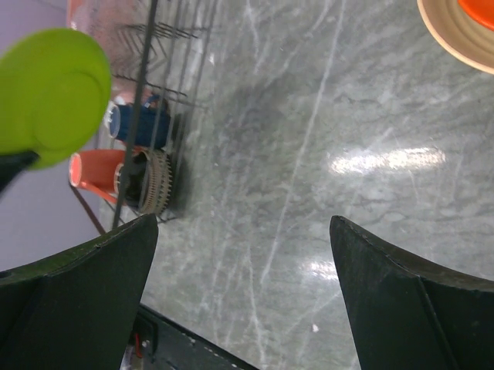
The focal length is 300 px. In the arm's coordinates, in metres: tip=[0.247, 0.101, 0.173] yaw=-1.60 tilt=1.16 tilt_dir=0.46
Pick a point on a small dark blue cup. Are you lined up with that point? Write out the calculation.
Small dark blue cup: pixel (120, 117)
Going straight down, the gripper lands at: (387, 214)
Error right in the image ≈ -0.328 m
Error up in the image ≈ 0.131 m
Image right, in the arm's axes = (cos(yaw), sin(yaw)) = (cos(-1.60), sin(-1.60)) = (-0.029, -1.000)
Image up, in the arm's axes = (-sin(yaw), cos(yaw)) = (1.000, -0.029)
Move = error right × image right + error up × image up = -0.328 × (-0.029, -1.000) + 0.131 × (1.000, -0.029) = (0.141, 0.324) m
New position = tip + move = (0.247, 0.101) + (0.141, 0.324) = (0.388, 0.425) m
Distance to move = √(0.141² + 0.324²) = 0.353 m
Lined up (within 0.02 m)? 0.353 ≥ 0.02, so no
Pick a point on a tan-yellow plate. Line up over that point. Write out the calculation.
Tan-yellow plate: pixel (458, 34)
Going straight down, the gripper lands at: (387, 214)
Error right in the image ≈ 0.062 m
Error up in the image ≈ 0.126 m
Image right, in the arm's axes = (cos(yaw), sin(yaw)) = (cos(-1.60), sin(-1.60)) = (-0.029, -1.000)
Image up, in the arm's axes = (-sin(yaw), cos(yaw)) = (1.000, -0.029)
Move = error right × image right + error up × image up = 0.062 × (-0.029, -1.000) + 0.126 × (1.000, -0.029) = (0.124, -0.066) m
New position = tip + move = (0.247, 0.101) + (0.124, -0.066) = (0.371, 0.035) m
Distance to move = √(0.124² + (-0.066)²) = 0.140 m
Already lined up (within 0.02 m)? 0.140 ≥ 0.02, so no
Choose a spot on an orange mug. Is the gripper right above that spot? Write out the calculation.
Orange mug: pixel (91, 167)
Going straight down, the gripper lands at: (387, 214)
Error right in the image ≈ -0.429 m
Error up in the image ≈ 0.067 m
Image right, in the arm's axes = (cos(yaw), sin(yaw)) = (cos(-1.60), sin(-1.60)) = (-0.029, -1.000)
Image up, in the arm's axes = (-sin(yaw), cos(yaw)) = (1.000, -0.029)
Move = error right × image right + error up × image up = -0.429 × (-0.029, -1.000) + 0.067 × (1.000, -0.029) = (0.079, 0.427) m
New position = tip + move = (0.247, 0.101) + (0.079, 0.427) = (0.326, 0.528) m
Distance to move = √(0.079² + 0.427²) = 0.434 m
Lined up (within 0.02 m)? 0.434 ≥ 0.02, so no
